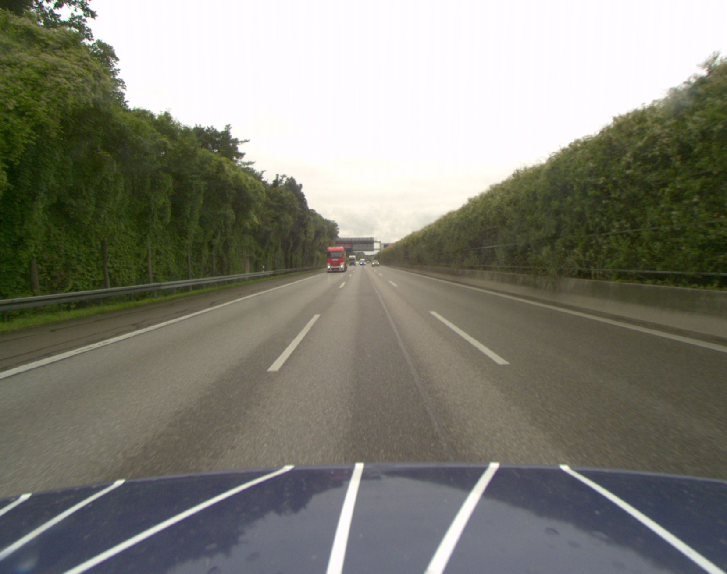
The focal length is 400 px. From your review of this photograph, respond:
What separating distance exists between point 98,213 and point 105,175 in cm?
176

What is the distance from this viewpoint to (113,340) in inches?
362

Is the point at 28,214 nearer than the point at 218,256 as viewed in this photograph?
Yes

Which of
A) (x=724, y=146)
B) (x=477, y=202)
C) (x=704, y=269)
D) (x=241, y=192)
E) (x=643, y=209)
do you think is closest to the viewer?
(x=724, y=146)

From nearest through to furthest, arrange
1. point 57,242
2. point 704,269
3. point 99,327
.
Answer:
point 704,269
point 99,327
point 57,242

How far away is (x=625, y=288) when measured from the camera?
10.1 meters

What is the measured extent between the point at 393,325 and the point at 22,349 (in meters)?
8.14

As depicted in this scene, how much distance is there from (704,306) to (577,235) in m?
5.21

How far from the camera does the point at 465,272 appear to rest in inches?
939

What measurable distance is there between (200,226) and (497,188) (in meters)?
19.4

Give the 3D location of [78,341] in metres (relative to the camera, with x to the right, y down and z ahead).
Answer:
(-6.47, 1.23, 9.11)

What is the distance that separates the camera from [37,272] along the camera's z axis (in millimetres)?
13665

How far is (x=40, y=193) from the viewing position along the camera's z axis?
40.3 feet

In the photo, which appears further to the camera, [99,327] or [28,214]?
[28,214]

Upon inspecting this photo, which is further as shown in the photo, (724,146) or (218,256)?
(218,256)

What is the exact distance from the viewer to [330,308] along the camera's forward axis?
14043mm

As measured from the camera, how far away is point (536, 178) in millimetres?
14950

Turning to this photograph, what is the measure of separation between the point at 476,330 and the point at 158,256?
768 inches

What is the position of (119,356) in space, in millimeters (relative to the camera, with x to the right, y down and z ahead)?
(-4588, 1295, 7557)

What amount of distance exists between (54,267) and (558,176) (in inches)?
702

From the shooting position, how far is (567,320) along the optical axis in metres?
10.0

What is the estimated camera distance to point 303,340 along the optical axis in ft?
28.3

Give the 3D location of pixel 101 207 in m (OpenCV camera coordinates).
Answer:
(-10.68, -3.27, 16.03)
